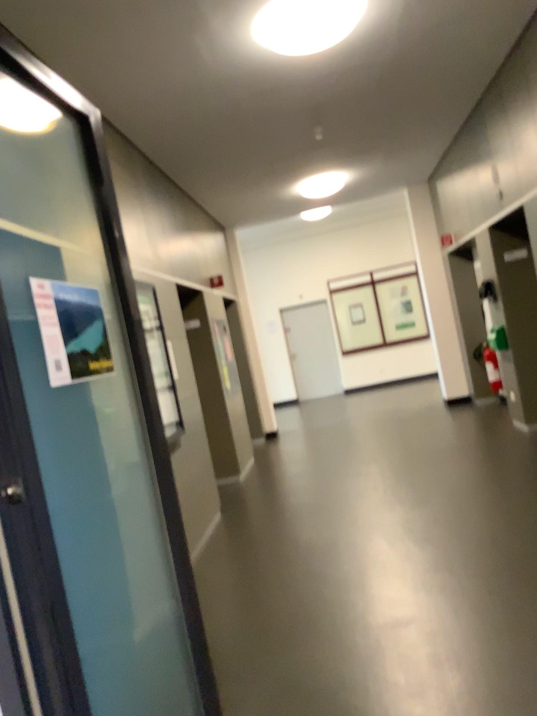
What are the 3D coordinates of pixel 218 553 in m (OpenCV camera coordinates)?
(-0.36, 1.38, 4.12)

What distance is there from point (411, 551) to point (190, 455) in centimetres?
179

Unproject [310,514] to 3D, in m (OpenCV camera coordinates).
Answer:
(0.32, 1.23, 4.59)

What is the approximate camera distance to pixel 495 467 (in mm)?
4840

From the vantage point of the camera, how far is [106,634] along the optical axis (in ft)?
5.19

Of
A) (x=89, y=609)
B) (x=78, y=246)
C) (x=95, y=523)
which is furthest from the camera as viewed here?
(x=78, y=246)

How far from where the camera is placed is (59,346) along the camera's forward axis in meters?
1.64

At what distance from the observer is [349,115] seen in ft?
15.8

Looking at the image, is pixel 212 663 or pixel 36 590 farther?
pixel 212 663

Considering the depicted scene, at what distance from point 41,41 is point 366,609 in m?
3.25

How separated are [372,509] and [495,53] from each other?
3383mm

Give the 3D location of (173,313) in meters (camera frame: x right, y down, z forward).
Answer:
(-0.78, -0.34, 4.76)

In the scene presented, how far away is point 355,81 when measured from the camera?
4172 mm

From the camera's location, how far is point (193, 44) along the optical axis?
10.6 ft

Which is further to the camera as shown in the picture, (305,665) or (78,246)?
(305,665)

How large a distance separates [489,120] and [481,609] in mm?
3922

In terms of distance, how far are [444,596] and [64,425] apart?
7.19 ft

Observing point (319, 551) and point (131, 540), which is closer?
point (131, 540)

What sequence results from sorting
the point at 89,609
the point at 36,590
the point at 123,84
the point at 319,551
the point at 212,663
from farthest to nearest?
the point at 319,551 → the point at 123,84 → the point at 212,663 → the point at 89,609 → the point at 36,590

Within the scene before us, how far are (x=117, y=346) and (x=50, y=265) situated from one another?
44 cm

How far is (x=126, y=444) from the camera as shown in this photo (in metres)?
2.00

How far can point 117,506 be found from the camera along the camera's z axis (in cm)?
193

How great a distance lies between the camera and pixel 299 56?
3604 mm
